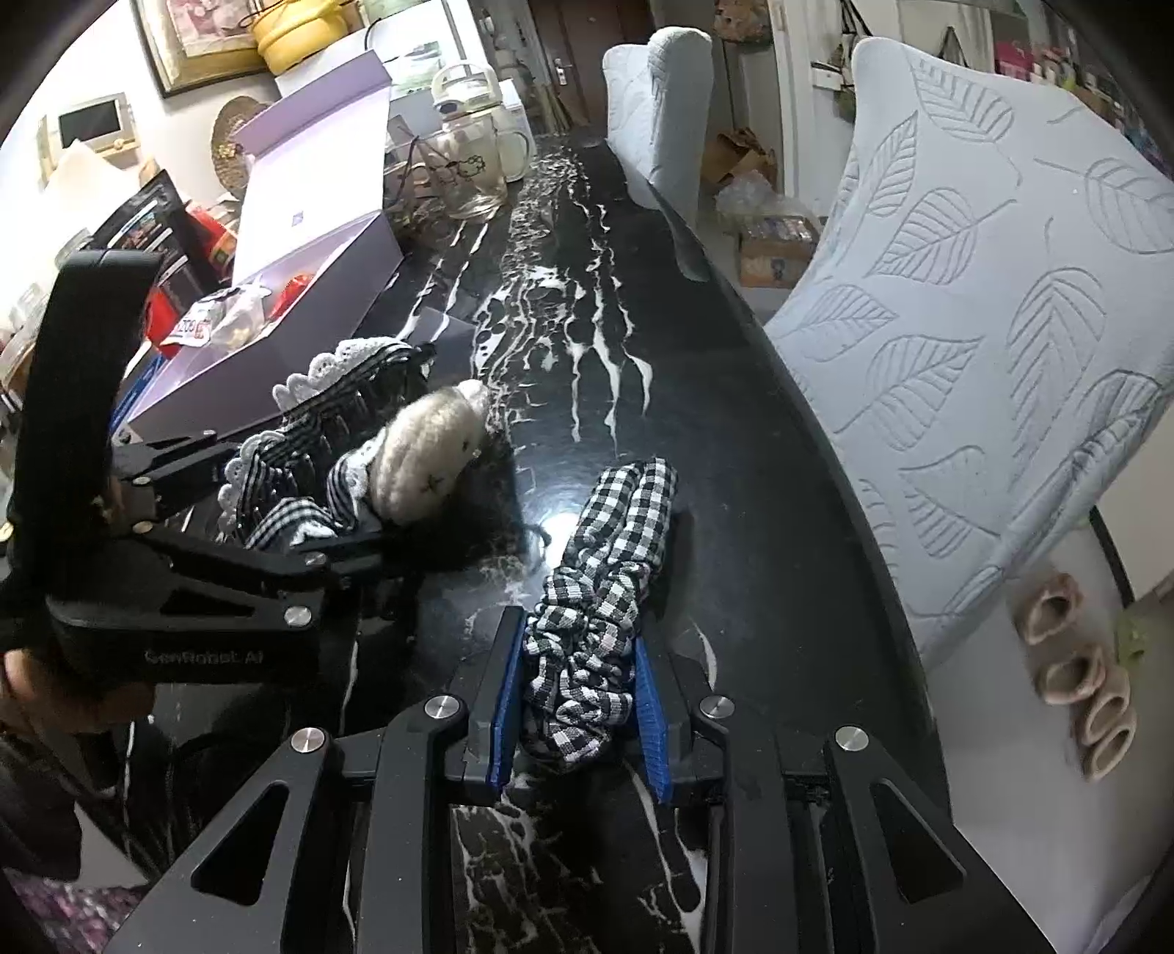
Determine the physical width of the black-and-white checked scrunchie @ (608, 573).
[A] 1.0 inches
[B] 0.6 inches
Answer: A
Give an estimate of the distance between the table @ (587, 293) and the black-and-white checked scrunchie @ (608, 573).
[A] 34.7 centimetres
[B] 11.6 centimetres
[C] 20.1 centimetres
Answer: C
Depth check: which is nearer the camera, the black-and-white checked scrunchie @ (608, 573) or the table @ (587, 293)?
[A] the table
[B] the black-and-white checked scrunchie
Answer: B
